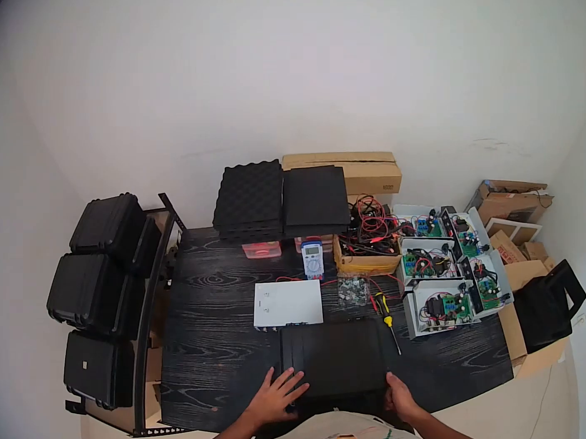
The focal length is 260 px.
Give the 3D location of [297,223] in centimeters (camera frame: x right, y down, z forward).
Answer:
(1.4, 1.2, 74.2)

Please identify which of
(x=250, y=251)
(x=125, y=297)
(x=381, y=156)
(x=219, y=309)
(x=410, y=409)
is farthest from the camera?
(x=381, y=156)

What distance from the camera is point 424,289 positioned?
0.690 m

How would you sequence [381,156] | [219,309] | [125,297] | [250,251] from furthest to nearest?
[381,156], [250,251], [219,309], [125,297]

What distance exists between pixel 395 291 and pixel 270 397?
522 mm

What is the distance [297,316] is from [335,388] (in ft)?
0.790

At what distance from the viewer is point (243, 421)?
443mm

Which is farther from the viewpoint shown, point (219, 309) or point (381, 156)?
point (381, 156)

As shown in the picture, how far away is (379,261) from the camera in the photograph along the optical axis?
734 millimetres

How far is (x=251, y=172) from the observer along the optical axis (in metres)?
0.828

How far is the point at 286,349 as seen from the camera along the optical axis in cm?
59.4

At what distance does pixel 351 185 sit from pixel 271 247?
484mm

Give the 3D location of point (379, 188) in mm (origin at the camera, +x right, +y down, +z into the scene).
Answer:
(404, -148, 1153)

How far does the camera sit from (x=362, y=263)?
2.471 ft

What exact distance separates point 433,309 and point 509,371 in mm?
441

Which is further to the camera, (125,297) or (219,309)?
(219,309)

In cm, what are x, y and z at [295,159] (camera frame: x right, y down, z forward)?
(0.8, -29.2, 121.9)

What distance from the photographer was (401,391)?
0.458 meters

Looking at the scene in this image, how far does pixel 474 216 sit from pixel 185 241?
1183 millimetres

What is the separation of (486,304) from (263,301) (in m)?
0.741

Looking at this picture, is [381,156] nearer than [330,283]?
No

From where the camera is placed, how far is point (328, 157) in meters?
1.194

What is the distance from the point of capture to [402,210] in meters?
0.875
